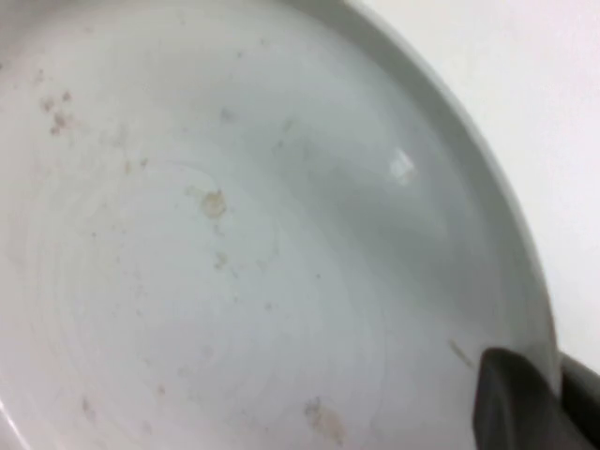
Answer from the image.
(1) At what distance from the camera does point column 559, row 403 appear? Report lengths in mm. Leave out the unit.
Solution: 92
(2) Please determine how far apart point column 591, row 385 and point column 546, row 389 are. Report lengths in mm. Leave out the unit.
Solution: 8
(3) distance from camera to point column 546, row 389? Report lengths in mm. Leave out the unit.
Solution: 95
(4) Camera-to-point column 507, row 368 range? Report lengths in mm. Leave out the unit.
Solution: 102
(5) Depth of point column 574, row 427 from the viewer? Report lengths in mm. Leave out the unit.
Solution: 84
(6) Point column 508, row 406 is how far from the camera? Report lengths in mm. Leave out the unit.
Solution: 91
